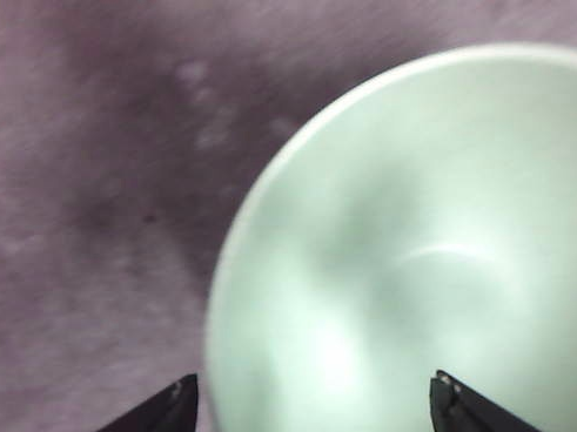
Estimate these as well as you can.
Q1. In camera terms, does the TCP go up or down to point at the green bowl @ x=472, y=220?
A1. Up

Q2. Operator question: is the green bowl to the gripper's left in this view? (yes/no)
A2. No

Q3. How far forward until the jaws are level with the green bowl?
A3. About 9.6 cm

